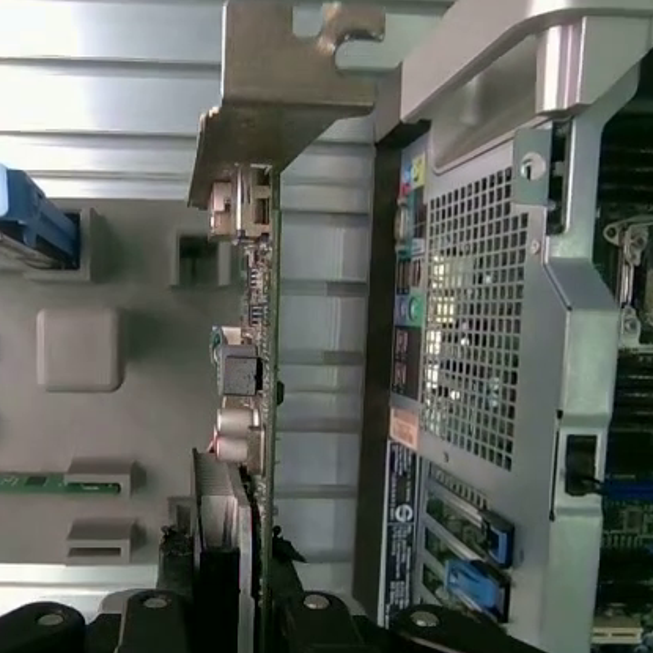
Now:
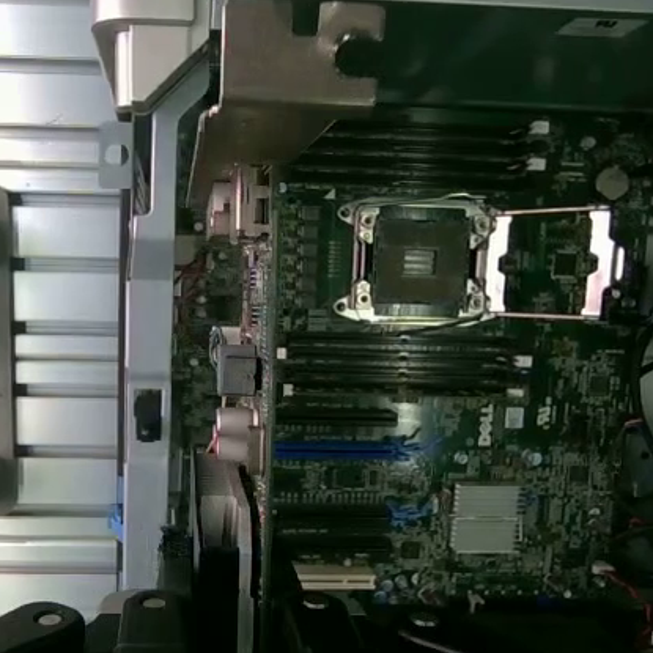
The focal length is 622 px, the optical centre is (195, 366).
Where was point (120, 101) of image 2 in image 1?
[546, 105]
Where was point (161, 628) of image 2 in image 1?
on the gripper
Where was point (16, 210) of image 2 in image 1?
hidden
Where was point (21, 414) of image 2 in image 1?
hidden
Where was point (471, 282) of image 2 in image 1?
out of view
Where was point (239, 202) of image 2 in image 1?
moved
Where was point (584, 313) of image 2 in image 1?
out of view
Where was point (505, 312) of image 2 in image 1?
out of view
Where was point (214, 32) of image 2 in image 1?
out of view
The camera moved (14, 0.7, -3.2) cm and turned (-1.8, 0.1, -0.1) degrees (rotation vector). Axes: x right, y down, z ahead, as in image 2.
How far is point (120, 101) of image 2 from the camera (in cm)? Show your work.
Match in image 1: (546, 105)
Lens distortion: small
With the camera's turn undone = (546, 105) rotated by (1.8, -0.1, 0.1) degrees = (550, 83)
Disparity in x = 550 - 120 = 430 px
Pixels from centre = 550 - 195 = 355 px
Depth = (focal length · move right - pixels from centre · move ahead) / disparity = (622 · 14 - 355 · (-3.2)) / 430 = (8708 - (-1136)) / 430 = 9844 / 430 = 22.9 cm
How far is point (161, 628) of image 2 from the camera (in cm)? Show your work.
Match in image 1: it moves with the camera, so can't triangulate
Depth ≈ 9.8 cm
